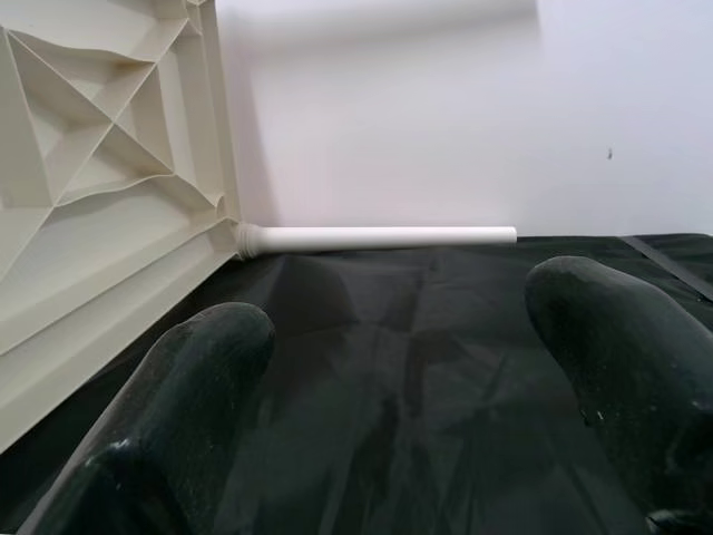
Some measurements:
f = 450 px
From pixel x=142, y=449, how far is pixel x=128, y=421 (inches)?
0.2 in
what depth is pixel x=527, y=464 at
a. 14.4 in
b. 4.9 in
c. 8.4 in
c
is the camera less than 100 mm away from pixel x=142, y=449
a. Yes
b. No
a
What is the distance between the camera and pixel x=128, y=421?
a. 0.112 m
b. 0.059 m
b
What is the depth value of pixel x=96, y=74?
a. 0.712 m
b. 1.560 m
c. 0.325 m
c
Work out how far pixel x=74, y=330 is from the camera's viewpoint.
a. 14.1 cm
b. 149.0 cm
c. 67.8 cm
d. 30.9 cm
d
